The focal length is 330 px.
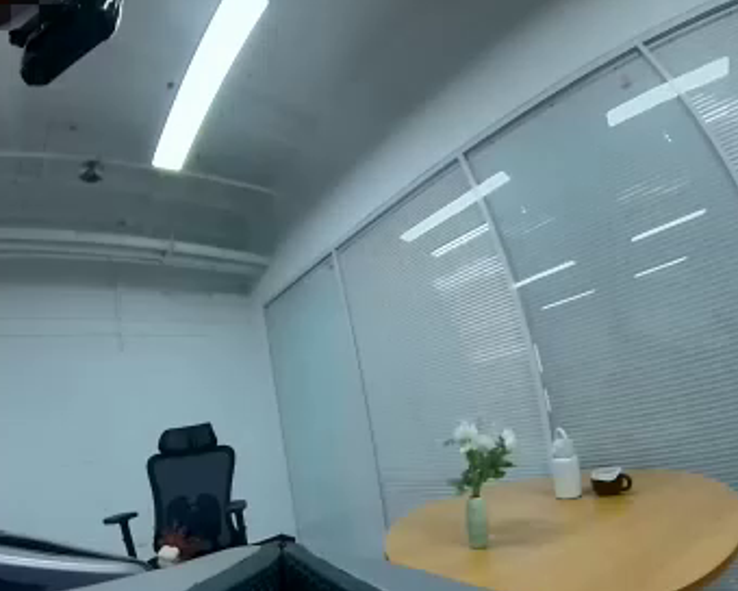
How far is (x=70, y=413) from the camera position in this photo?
1659 mm

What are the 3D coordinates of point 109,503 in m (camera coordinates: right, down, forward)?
(-1.835, 1.415, 1.542)

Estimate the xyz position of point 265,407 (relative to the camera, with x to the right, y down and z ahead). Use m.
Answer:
(-0.914, 0.990, 2.727)

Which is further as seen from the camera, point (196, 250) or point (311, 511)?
point (196, 250)

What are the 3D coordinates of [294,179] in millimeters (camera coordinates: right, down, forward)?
(-632, -1061, 2958)

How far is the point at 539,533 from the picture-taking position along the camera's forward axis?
0.652 meters

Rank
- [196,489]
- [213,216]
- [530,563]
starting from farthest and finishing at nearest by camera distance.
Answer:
1. [213,216]
2. [196,489]
3. [530,563]

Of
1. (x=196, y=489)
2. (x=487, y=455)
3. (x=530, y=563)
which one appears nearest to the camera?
(x=530, y=563)

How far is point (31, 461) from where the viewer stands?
4.282 feet

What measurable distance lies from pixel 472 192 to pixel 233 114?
6.143 feet

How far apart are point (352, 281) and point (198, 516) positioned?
1762mm

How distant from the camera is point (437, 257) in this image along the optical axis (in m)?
1.895

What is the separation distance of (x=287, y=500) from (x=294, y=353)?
1340 mm

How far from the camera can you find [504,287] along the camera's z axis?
1619 millimetres

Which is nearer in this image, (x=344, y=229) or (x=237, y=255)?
(x=344, y=229)

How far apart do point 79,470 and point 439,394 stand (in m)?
2.528

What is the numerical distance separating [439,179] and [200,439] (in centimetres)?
199.1

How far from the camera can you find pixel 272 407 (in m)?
2.769

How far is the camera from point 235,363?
2.752m

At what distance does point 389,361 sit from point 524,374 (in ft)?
2.614

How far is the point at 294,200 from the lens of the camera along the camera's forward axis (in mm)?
2916

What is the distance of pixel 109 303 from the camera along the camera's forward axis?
2.247 meters

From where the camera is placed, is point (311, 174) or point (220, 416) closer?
point (220, 416)
